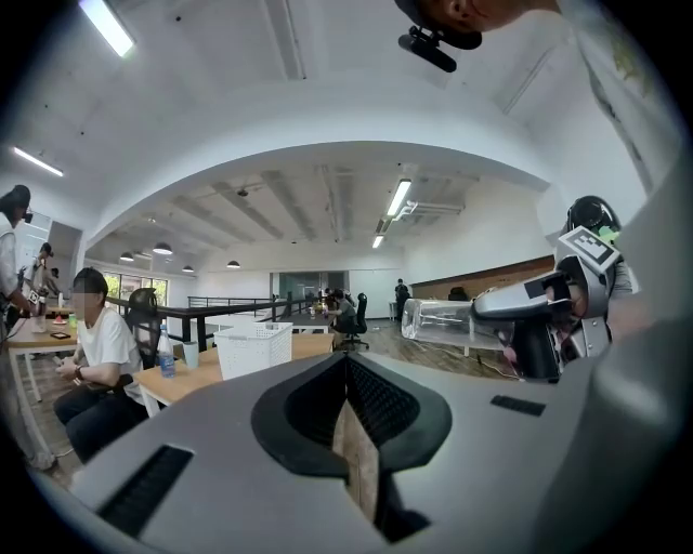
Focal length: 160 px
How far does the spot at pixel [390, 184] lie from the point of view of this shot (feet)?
Somewhere near 10.8 feet.

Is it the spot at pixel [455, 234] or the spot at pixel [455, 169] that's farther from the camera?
the spot at pixel [455, 234]

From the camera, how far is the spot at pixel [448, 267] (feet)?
About 12.3 feet from the camera.

